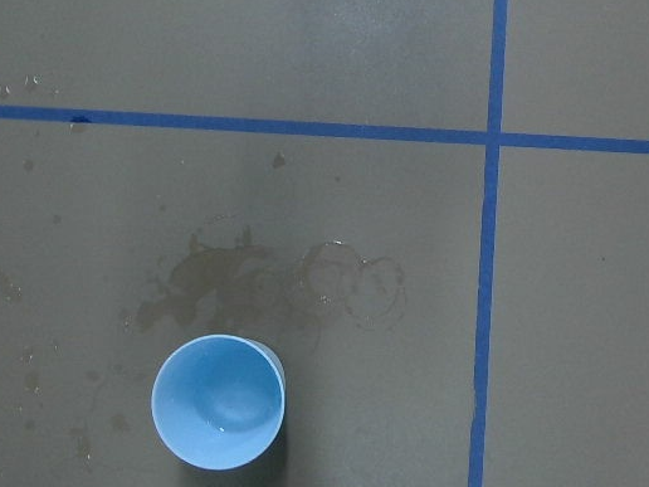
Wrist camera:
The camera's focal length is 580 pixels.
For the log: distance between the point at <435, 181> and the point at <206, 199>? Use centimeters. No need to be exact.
around 17 centimeters
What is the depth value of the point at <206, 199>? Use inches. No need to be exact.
around 17 inches
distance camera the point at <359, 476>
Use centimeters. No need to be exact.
around 41 centimeters
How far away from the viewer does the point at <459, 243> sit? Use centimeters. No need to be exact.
around 42 centimeters
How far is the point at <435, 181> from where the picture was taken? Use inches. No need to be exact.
around 17 inches
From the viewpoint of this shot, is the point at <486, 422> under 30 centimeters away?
no
